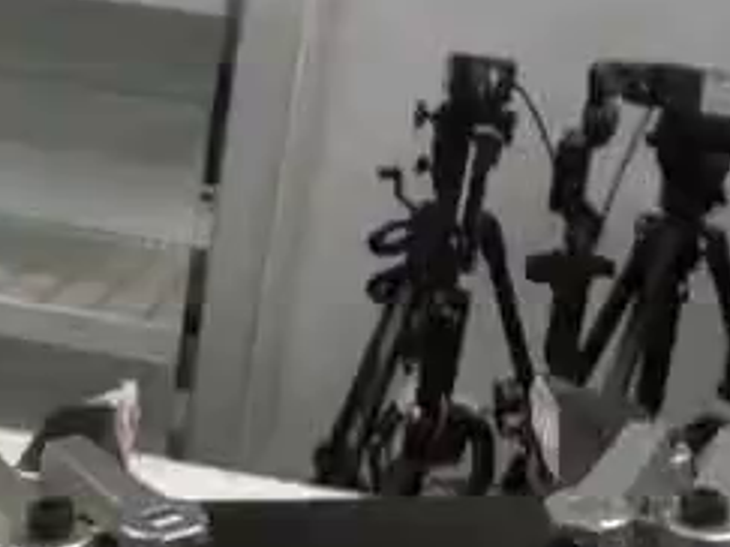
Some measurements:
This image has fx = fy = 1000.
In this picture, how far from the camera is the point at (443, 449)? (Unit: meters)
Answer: About 1.080 m
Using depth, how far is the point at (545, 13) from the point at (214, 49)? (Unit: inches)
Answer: About 20.5 in
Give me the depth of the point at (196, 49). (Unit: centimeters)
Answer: About 133.6 cm
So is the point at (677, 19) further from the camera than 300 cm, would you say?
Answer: No
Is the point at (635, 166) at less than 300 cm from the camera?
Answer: Yes
